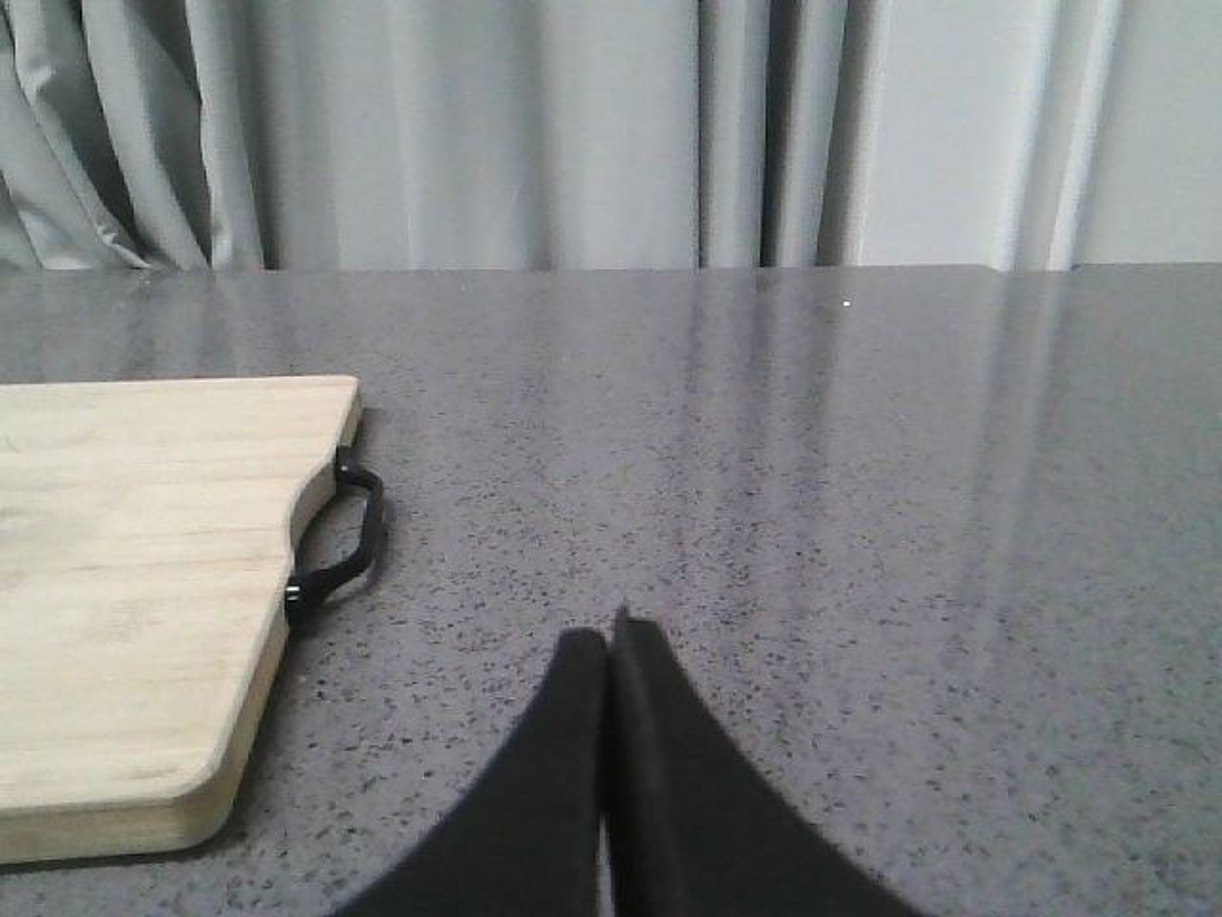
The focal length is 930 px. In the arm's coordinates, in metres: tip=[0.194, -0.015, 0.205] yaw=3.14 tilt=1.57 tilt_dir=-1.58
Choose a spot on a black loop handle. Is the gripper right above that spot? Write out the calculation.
Black loop handle: at (312, 587)
Spot straight below the gripper: below the image
Offset right in the image: about -0.093 m
Offset up in the image: about 0.155 m
Image right, in the arm's axes = (cos(yaw), sin(yaw)) = (cos(3.14), sin(3.14)) = (-1.000, 0.002)
Image up, in the arm's axes = (-sin(yaw), cos(yaw)) = (-0.002, -1.000)
Move = offset right * image right + offset up * image up = -0.093 * (-1.000, 0.002) + 0.155 * (-0.002, -1.000) = (0.093, -0.155) m
Target = tip + move = (0.194, -0.015) + (0.093, -0.155) = (0.287, -0.170) m
Length of the move = sqrt(0.093^2 + (-0.155)^2) = 0.181 m
Lined up (within 0.02 m)? 0.181 >= 0.02, so no
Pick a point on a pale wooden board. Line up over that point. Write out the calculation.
Pale wooden board: at (159, 501)
Spot straight below the gripper: below the image
Offset right in the image: about -0.156 m
Offset up in the image: about 0.201 m
Image right, in the arm's axes = (cos(yaw), sin(yaw)) = (cos(3.14), sin(3.14)) = (-1.000, 0.002)
Image up, in the arm's axes = (-sin(yaw), cos(yaw)) = (-0.002, -1.000)
Move = offset right * image right + offset up * image up = -0.156 * (-1.000, 0.002) + 0.201 * (-0.002, -1.000) = (0.156, -0.201) m
Target = tip + move = (0.194, -0.015) + (0.156, -0.201) = (0.350, -0.216) m
Length of the move = sqrt(0.156^2 + (-0.201)^2) = 0.254 m
Already lined up (within 0.02 m)? 0.254 >= 0.02, so no
